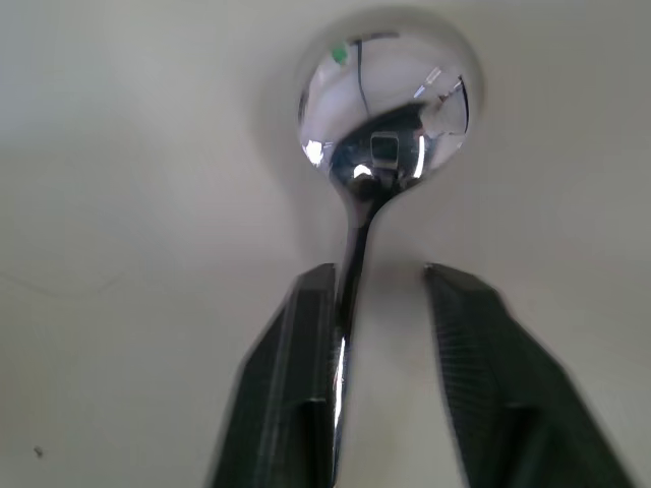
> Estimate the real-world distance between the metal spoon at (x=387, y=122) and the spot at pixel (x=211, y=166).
4.9 centimetres
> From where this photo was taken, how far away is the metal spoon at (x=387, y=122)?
8.6 centimetres
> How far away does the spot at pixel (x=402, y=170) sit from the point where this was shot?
8.8 centimetres
